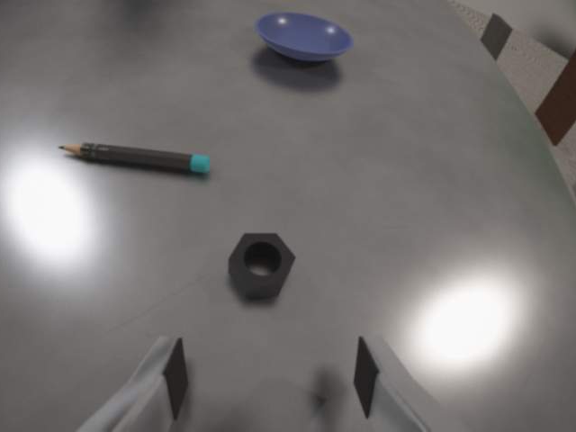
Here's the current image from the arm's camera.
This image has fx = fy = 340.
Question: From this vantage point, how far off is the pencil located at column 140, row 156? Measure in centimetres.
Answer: Depth: 17.7 centimetres.

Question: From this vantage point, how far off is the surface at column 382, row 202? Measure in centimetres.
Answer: Depth: 19.7 centimetres.

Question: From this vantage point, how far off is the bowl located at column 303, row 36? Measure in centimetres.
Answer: Depth: 30.4 centimetres.

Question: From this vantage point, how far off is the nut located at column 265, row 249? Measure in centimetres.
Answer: Depth: 15.7 centimetres.

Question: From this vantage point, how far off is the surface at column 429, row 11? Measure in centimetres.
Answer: Depth: 48.1 centimetres.

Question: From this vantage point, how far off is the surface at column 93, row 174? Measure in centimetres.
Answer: Depth: 17.4 centimetres.

